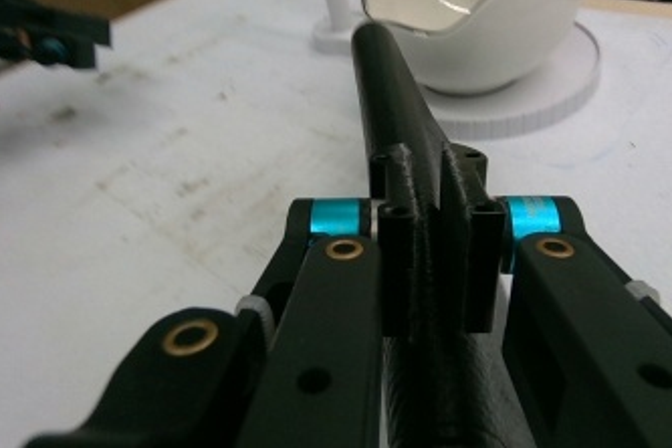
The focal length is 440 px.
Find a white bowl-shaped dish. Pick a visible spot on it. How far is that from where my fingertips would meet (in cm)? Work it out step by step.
Where the fingertips would meet: at (423, 231), depth ≈ 11.2 cm
White bowl-shaped dish: at (477, 19), depth ≈ 22.4 cm
Ahead = object depth − fingertip depth = 22.4 − 11.2 = 11.2 cm
Right of the fingertips ≈ 3.6 cm
Down from the fingertips ≈ -10.2 cm
Total distance = √(ahead² + right² + down²) = √(11.2² + 3.6² + (-10.2)²) = 15.6 cm
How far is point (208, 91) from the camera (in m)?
0.386
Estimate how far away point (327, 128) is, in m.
0.315
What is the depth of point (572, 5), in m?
0.248
